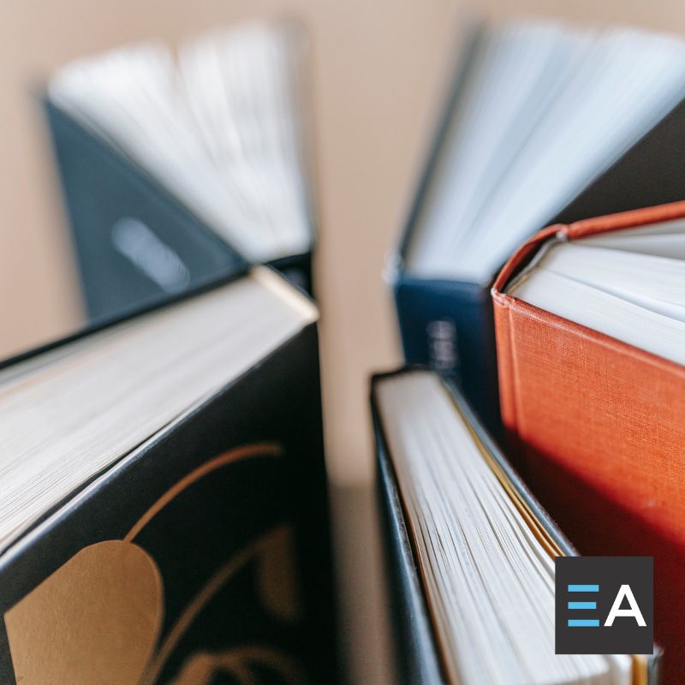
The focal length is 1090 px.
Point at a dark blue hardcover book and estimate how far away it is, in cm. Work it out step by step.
Pixel: (138, 226)
Endpoints: (43, 103), (310, 293)
Size in the image = sqrt((310 - 43)^2 + (293 - 103)^2) = 328 px
Actual size: about 16.0 cm
Depth = focal length * actual size / size in the image = 1090 * 16.0 / 328 = 53.2 cm
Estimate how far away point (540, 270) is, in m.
0.354
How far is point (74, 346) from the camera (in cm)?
38.6
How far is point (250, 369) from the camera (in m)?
0.375
